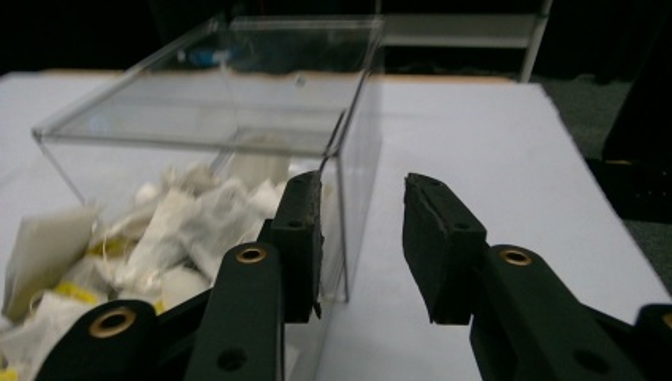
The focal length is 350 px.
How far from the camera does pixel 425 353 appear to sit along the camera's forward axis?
18.7cm

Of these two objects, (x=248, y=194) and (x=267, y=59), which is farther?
(x=267, y=59)

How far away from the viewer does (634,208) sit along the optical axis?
3.492 feet

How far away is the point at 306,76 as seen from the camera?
31.9cm

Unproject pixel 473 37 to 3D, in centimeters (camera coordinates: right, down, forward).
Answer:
(68.4, -75.8, 170.2)

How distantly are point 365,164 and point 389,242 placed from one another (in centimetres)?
6.2

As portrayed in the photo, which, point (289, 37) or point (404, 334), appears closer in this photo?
point (404, 334)

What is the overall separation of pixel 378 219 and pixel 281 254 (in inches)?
7.60

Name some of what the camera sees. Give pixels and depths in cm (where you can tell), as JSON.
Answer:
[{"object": "box", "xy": [214, 111]}, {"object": "tea bags", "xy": [181, 221], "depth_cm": 16.3}]

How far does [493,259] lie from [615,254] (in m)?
0.223

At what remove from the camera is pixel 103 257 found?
0.549 feet

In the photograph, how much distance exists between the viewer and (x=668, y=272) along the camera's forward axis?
89.3 centimetres

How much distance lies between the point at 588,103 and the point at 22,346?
2.118 metres

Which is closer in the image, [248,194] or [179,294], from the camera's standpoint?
[179,294]

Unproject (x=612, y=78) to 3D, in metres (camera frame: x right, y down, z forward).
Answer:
(1.505, -0.605, 1.856)

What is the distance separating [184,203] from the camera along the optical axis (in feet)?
0.564

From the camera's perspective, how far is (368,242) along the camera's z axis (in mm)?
248

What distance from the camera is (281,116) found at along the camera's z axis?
0.353 metres
